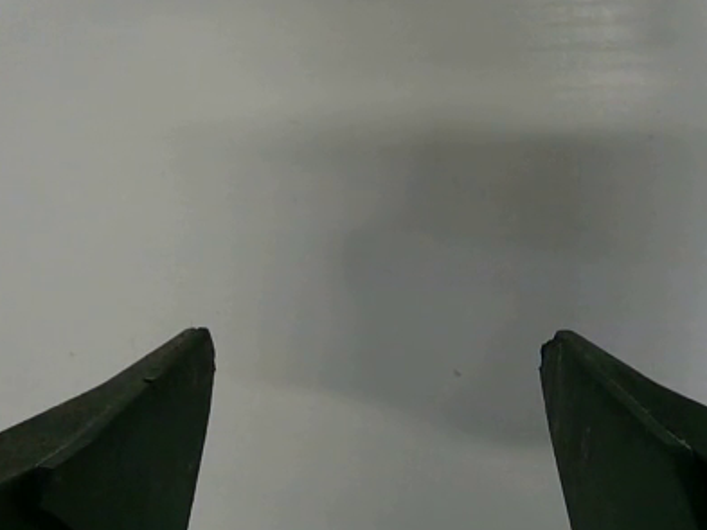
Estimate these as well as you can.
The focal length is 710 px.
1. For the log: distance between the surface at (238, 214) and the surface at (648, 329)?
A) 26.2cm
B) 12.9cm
B
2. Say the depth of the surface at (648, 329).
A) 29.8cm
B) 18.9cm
B
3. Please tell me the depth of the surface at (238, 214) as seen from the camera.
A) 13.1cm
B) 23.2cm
B
